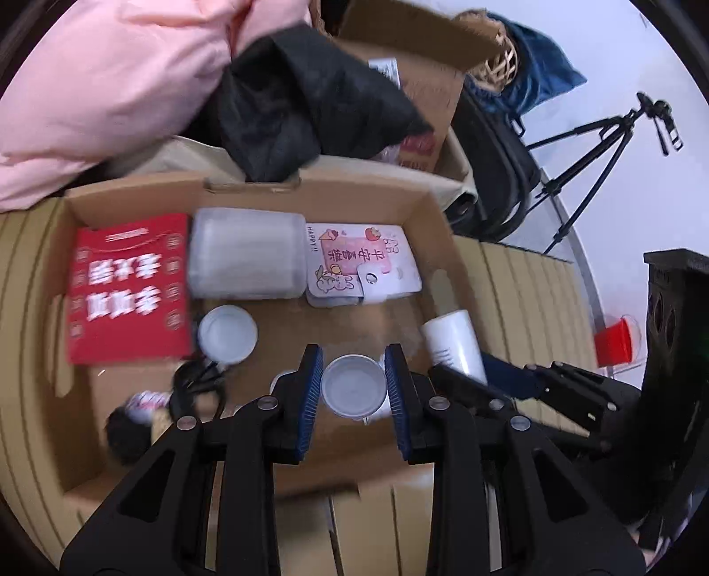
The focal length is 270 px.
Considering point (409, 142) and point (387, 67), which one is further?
point (409, 142)

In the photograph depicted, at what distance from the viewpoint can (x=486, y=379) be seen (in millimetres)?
136

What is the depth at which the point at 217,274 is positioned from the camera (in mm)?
160

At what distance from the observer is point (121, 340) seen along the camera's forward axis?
122 mm

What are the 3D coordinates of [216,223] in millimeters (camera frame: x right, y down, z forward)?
(-91, -40, 165)

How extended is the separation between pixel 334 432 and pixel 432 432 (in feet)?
0.444

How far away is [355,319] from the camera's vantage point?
0.220 m

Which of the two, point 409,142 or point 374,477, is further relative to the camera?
point 409,142

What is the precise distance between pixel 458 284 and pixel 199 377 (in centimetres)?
20.0

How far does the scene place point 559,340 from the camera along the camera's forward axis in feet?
1.084

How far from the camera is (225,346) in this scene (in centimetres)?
16.2

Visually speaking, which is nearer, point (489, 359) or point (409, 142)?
point (489, 359)

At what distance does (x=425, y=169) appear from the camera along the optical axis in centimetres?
40.2

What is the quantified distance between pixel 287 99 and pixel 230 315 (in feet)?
0.617

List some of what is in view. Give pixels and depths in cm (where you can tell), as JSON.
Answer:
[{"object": "red box", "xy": [126, 284], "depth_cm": 13.5}, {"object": "white lid", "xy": [227, 333], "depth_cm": 16.4}, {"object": "clear plastic case", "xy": [246, 253]}, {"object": "pink-printed card case", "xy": [361, 262], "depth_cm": 22.2}, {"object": "cardboard tray", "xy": [437, 231], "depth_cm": 22.2}, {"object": "pink duvet", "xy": [111, 80]}]

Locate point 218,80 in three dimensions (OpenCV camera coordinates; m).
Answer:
(-0.126, -0.192, 0.184)

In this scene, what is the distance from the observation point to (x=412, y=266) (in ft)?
0.787

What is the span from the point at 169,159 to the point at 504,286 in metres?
0.410
